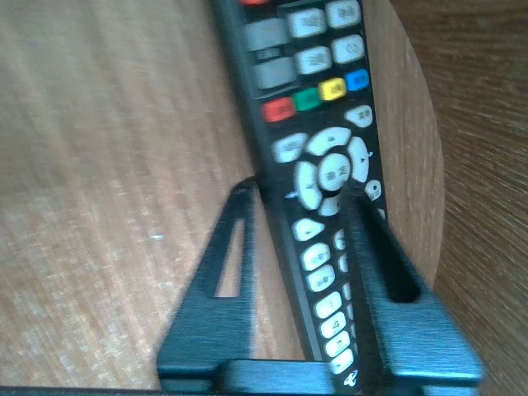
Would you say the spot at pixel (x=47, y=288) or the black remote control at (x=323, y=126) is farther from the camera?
The spot at pixel (x=47, y=288).
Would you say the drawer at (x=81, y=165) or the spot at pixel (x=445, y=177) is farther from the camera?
The spot at pixel (x=445, y=177).
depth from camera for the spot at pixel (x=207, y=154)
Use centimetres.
14.1 cm.
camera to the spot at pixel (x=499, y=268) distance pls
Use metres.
0.139 m.
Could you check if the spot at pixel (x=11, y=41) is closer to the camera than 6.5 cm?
No.
